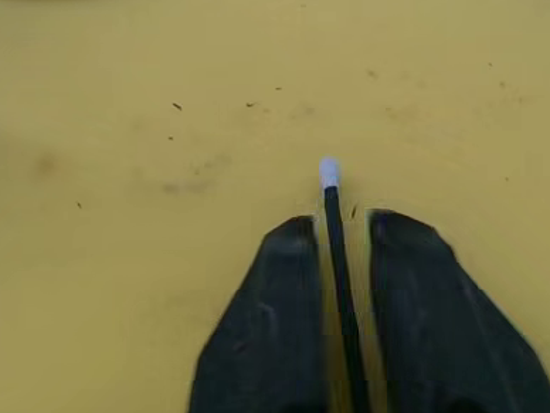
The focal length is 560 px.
distance from camera to the surface at x=342, y=192?
a) 7.7 cm
b) 11.4 cm
c) 5.2 cm
d) 16.9 cm
b)
From the viewpoint of this shot, is the dark match at x=333, y=207 under 5.4 cm away?
a) Yes
b) No
b)
Check whether the distance from the camera to the surface at x=175, y=293 is below 20 cm.
a) No
b) Yes
b)
is the surface at x=90, y=250 closer than 5 cm to the camera
a) No
b) Yes
a)
farther from camera: the surface at x=179, y=287 than the surface at x=399, y=298?
a) Yes
b) No
a)
Next, the distance between the dark match at x=333, y=207 and the surface at x=90, y=250.
a) 3.0 cm
b) 4.8 cm
b)
I need the actual distance from the surface at x=175, y=293 to the surface at x=342, y=192, not the on-screen one.
a) 3.9 cm
b) 8.0 cm
c) 2.7 cm
d) 5.6 cm
a)
depth from camera for the surface at x=105, y=300
a) 10.4 cm
b) 22.0 cm
c) 46.5 cm
a)
